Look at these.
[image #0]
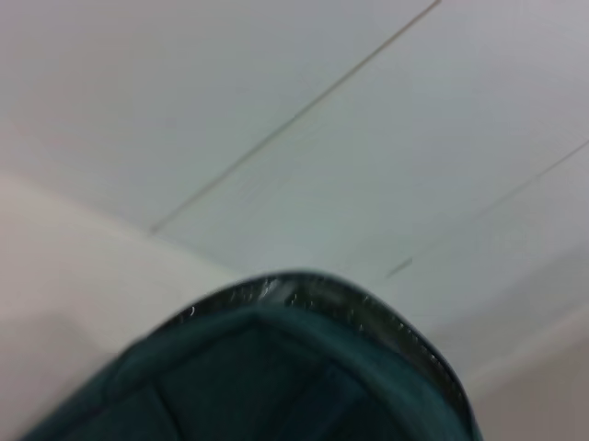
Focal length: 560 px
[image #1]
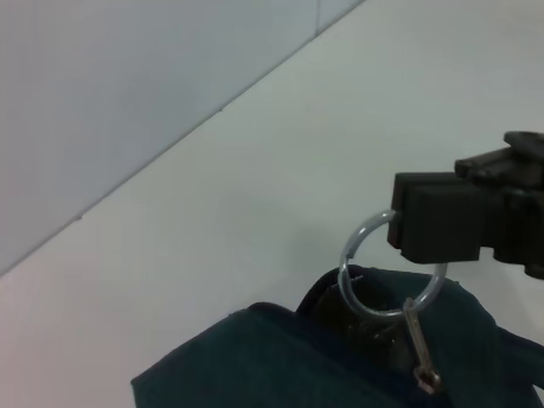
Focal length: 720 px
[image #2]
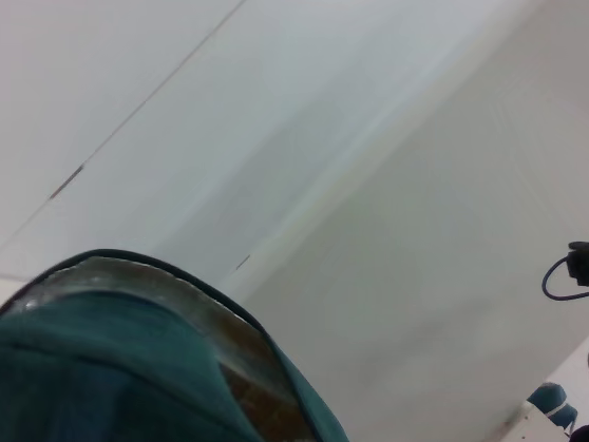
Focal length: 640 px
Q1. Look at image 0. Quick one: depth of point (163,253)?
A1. The depth is 54.7 cm.

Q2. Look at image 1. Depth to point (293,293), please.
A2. Its depth is about 42.6 cm.

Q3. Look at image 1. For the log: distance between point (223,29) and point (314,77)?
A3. Around 9.7 cm, point to point.

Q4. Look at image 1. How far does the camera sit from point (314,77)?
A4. It's 54.2 cm away.

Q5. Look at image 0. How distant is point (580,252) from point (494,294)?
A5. Around 16.1 cm.

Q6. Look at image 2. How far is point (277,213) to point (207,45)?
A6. Just about 60.4 cm.

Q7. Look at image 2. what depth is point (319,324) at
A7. Estimated at 140.9 cm.

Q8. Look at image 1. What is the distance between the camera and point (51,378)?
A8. Roughly 39.2 cm.

